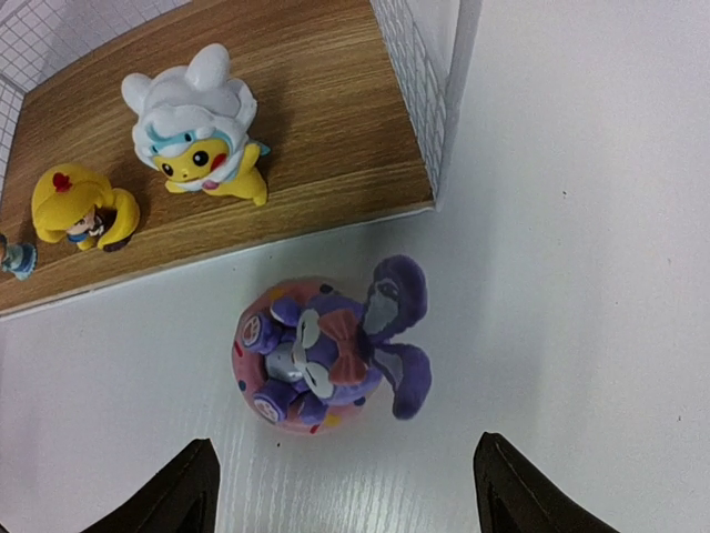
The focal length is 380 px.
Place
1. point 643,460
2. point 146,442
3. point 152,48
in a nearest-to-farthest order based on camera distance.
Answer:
1. point 643,460
2. point 146,442
3. point 152,48

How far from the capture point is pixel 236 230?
0.163m

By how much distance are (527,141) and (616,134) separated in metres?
0.055

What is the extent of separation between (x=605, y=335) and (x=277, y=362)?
0.141 metres

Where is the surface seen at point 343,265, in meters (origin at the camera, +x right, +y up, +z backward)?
(-0.002, 0.001, -0.165)

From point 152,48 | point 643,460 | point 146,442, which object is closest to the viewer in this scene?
point 643,460

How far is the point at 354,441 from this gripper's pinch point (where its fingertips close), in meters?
0.061

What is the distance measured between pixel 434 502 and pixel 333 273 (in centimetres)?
11.0

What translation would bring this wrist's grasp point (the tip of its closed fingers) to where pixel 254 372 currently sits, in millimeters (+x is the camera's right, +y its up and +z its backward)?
(-35, 11, -48)

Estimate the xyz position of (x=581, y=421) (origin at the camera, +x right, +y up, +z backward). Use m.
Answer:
(0.103, -0.068, -0.137)

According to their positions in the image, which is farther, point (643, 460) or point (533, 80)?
point (533, 80)

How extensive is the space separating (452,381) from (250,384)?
0.082 metres

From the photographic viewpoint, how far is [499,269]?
0.155 metres

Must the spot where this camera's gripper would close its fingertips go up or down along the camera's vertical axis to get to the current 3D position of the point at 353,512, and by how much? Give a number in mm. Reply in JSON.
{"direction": "down", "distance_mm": 55}

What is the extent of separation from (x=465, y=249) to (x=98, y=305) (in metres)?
0.193

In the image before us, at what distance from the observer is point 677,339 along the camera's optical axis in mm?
135

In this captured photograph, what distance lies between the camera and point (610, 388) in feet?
0.451

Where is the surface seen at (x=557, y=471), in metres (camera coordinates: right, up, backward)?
(0.093, -0.090, -0.134)

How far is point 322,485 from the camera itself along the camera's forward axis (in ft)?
0.486

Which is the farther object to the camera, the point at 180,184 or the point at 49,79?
the point at 49,79

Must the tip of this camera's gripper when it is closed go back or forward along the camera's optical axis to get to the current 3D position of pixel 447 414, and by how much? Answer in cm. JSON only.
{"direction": "forward", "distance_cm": 5.4}

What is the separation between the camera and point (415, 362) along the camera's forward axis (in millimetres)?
86

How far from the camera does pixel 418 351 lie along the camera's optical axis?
89mm

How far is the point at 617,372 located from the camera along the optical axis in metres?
0.138

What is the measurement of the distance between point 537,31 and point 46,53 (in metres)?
0.370

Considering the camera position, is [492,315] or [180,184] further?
[492,315]

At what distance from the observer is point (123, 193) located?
15.8 cm
